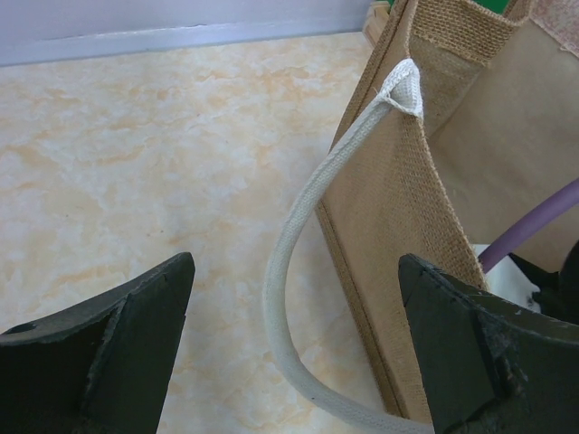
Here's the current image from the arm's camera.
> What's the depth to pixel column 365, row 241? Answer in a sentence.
The z-distance from the camera to pixel column 365, row 241 is 26.5 cm.
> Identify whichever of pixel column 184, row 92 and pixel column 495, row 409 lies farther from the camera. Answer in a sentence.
Of pixel column 184, row 92 and pixel column 495, row 409, the one with the larger depth is pixel column 184, row 92.
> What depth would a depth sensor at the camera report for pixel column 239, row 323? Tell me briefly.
Pixel column 239, row 323 is at a depth of 35.5 cm.
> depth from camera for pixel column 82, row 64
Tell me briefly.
Pixel column 82, row 64 sits 49.0 cm from the camera.
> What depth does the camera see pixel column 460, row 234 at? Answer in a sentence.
The estimated depth of pixel column 460, row 234 from the camera is 14.7 cm.
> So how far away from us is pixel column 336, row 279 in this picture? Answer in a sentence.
The range from the camera to pixel column 336, row 279 is 38.8 cm.
